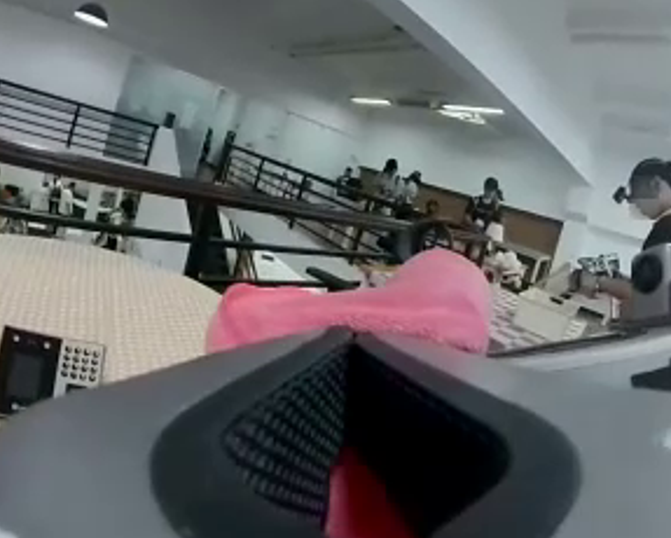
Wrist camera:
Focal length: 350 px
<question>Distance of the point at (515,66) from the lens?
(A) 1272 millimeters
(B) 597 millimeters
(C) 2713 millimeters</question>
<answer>(C)</answer>
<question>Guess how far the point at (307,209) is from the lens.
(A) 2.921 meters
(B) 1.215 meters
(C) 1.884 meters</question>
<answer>(C)</answer>
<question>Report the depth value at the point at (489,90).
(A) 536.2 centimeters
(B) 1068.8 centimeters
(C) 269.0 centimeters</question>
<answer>(C)</answer>
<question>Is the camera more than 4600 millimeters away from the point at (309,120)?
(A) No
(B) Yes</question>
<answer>(B)</answer>
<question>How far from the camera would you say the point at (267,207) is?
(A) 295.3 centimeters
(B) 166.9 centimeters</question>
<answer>(B)</answer>
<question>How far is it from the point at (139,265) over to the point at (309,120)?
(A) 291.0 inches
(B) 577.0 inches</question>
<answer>(A)</answer>
